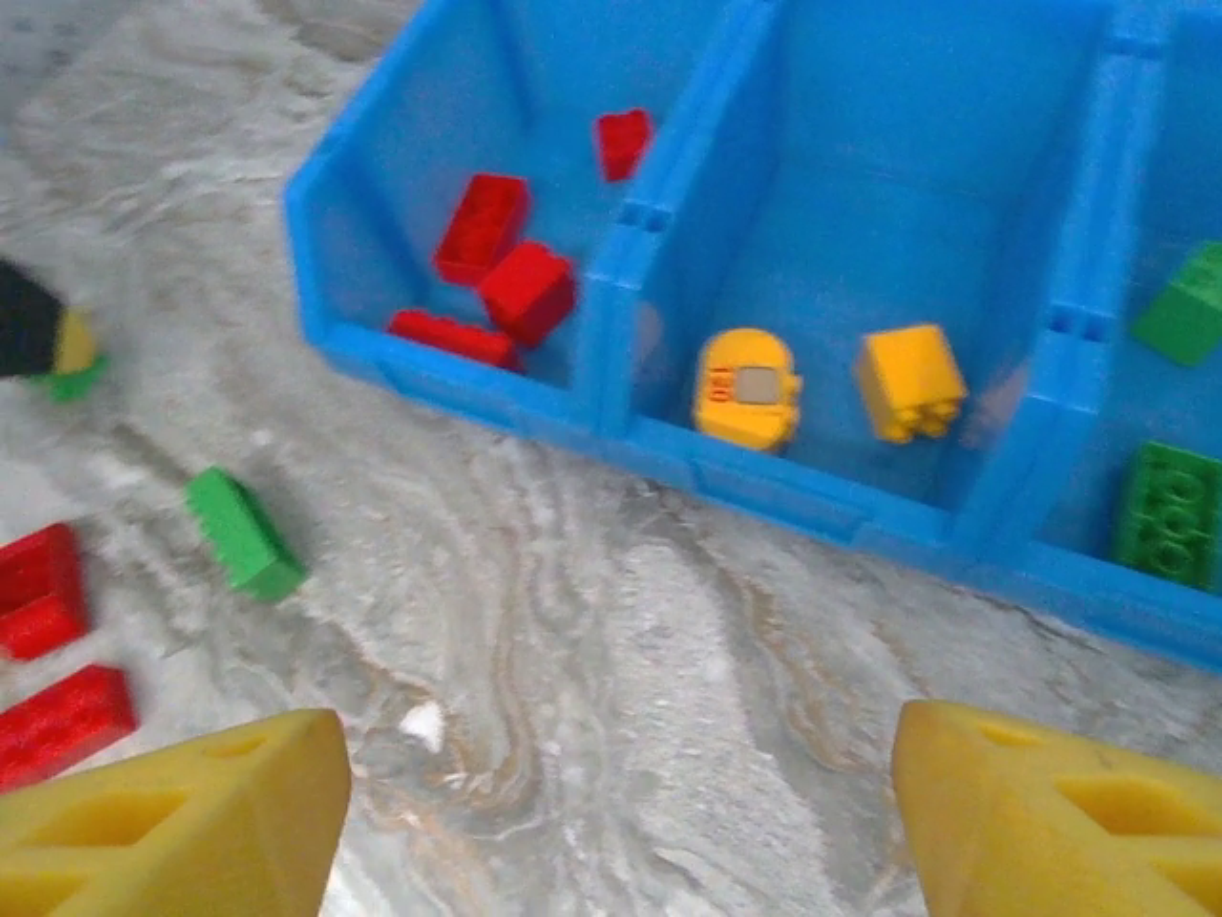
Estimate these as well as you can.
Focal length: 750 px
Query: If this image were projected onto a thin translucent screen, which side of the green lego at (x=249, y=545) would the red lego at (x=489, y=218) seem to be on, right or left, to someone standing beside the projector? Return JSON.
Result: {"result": "right"}
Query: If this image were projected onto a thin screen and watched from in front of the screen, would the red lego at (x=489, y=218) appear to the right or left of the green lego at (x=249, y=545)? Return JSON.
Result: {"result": "right"}
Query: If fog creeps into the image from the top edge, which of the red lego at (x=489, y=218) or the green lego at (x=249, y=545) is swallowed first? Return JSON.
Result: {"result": "the red lego"}
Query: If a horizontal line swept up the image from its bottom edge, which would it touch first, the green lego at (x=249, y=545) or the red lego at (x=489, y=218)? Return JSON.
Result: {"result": "the green lego"}
